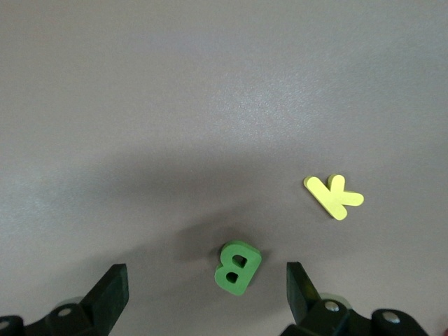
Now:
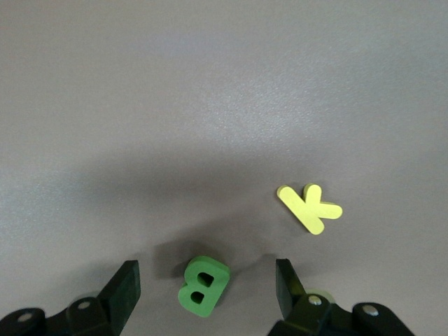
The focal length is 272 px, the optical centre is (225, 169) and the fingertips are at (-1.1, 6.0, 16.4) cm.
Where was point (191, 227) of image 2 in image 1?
[219, 214]
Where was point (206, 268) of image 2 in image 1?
[239, 251]
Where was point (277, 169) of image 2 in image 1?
[303, 161]
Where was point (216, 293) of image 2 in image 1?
[249, 274]
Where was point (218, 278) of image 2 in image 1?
[251, 260]
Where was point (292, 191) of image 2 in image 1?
[319, 181]
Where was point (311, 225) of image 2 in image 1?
[335, 212]
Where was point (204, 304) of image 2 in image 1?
[238, 283]
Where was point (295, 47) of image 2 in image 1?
[321, 50]
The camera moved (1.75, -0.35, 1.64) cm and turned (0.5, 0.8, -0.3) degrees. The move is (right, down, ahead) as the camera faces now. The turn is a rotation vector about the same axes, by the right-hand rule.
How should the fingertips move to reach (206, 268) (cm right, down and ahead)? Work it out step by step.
In image 1: (239, 251)
Lens distortion: small
Without the rotation = (239, 251) rotated by (-0.5, -0.8, 0.3) degrees = (235, 254)
Parallax in x = 235 − 206 = 29 px
Pixels from centre = 235 − 225 = 10 px
Depth = (focal length × move right − pixels from centre × move ahead) / parallax = (272 × 1.75 − 10 × 1.64) / 29 = (476 − 16.4) / 29 = 459.6 / 29 = 15.8 cm
Right of the camera = (x − centre x) × depth / focal length = (206 − 225) × 15.8 / 272 = -1.1 cm
Down from the camera = (y − centre y) × depth / focal length = (268 − 169) × 15.8 / 272 = 5.8 cm
From the fingertips = (right, down, depth) − fingertips = (-1.1, 5.8, 15.8) − (-1.1, 6.0, 16.4) = (0.0, -0.2, -0.6) cm
Is that point where the fingertips would close? yes
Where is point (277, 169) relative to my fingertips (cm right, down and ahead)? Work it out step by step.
In image 1: (303, 161)
Lens distortion: small
Without the rotation = (303, 161) rotated by (-0.5, -0.8, 0.3) degrees = (299, 164)
Parallax in x = 299 − 277 = 22 px
Pixels from centre = 299 − 225 = 74 px
Depth = (focal length × move right − pixels from centre × move ahead) / parallax = (272 × 1.75 − 74 × 1.64) / 22 = (476 − 121.36) / 22 = 354.64 / 22 = 16.1 cm
Right of the camera = (x − centre x) × depth / focal length = (277 − 225) × 16.1 / 272 = 3.1 cm
Down from the camera = (y − centre y) × depth / focal length = (169 − 169) × 16.1 / 272 = 0.0 cm
From the fingertips = (right, down, depth) − fingertips = (3.1, 0.0, 16.1) − (-1.1, 6.0, 16.4) = (4.2, -6.0, -0.3) cm
Is that point where the fingertips would close? no
